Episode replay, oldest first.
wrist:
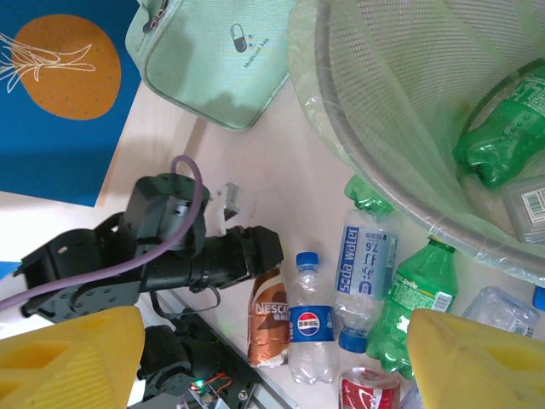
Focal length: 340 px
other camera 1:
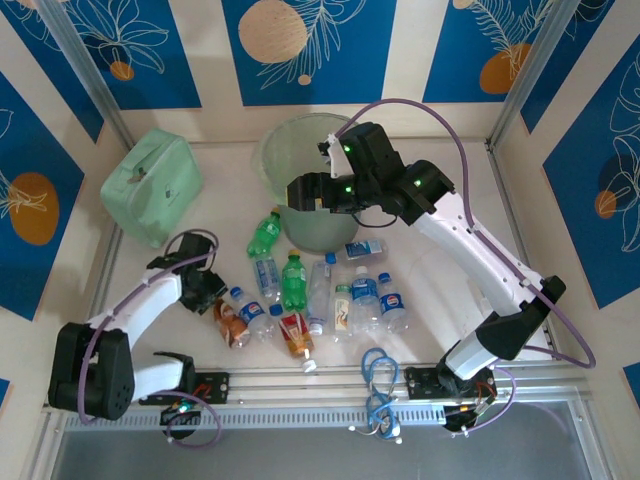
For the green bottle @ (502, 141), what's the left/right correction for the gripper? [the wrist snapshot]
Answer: 8.6 inches right
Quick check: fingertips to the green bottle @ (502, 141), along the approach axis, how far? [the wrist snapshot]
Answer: 9.6 inches
